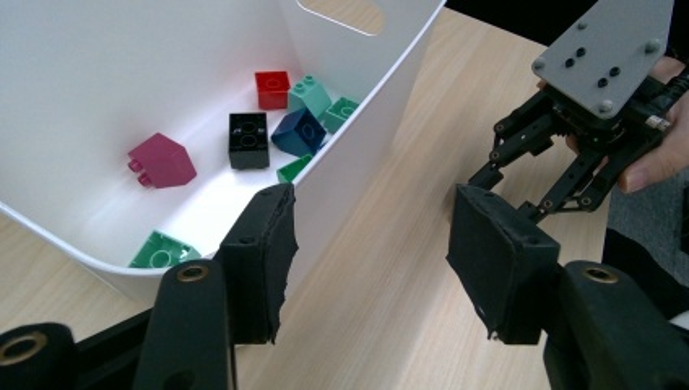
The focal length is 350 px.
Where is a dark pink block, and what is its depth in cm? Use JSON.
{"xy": [164, 160], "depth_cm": 26.2}
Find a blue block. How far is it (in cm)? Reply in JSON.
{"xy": [296, 132], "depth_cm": 29.8}
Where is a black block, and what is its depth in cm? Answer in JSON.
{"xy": [247, 142], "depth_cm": 29.3}
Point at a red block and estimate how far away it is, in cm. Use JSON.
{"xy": [270, 90], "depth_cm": 33.3}
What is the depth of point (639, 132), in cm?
21.3
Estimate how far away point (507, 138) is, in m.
0.28
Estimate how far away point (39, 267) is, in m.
0.24
